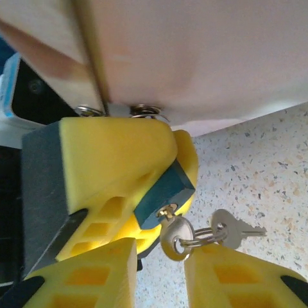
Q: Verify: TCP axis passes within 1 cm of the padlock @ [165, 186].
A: no
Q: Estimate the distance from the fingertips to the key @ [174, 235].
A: 1.3 cm
